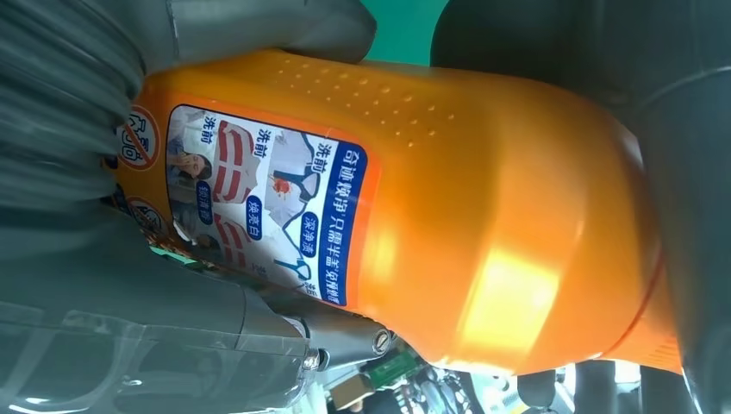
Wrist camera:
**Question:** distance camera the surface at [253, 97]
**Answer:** About 0.09 m.

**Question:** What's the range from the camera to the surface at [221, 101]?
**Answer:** About 0.09 m.

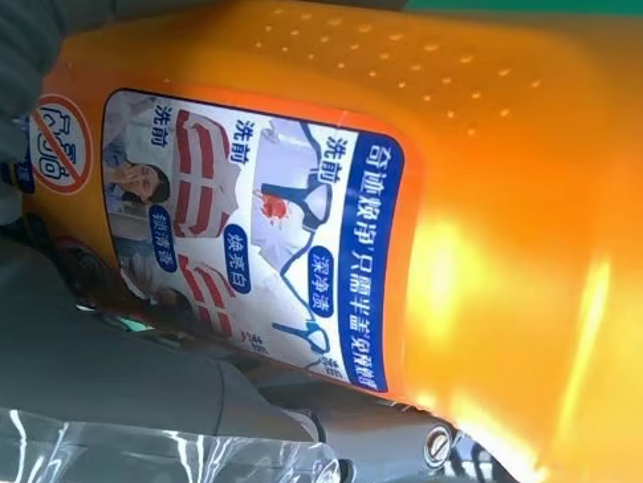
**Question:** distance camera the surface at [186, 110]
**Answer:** About 0.10 m.

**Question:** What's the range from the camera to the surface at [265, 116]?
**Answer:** About 0.10 m.

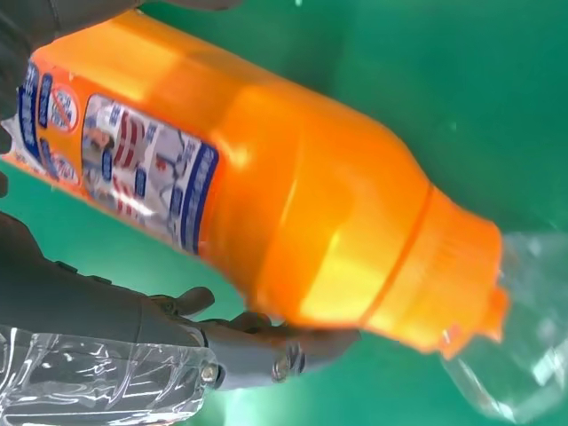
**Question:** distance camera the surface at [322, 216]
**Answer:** About 0.13 m.

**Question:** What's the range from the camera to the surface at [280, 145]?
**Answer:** About 0.13 m.

